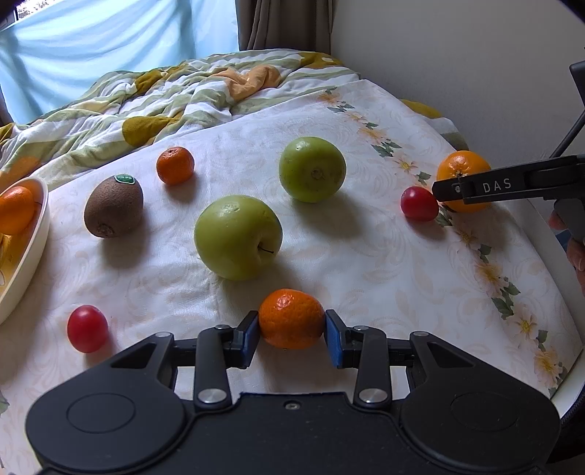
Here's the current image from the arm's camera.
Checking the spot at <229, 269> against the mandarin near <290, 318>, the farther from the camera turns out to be the spot at <229, 269>.
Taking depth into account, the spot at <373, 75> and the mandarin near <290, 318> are 1133 millimeters apart.
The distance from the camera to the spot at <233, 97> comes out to 647 millimeters.
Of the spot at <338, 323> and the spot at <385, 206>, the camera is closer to the spot at <338, 323>.
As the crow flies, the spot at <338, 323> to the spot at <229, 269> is 71 millimeters.
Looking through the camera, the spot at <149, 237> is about 194 millimeters away.
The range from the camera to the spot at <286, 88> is 711 millimeters.
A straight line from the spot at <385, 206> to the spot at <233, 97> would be 630 millimeters long.
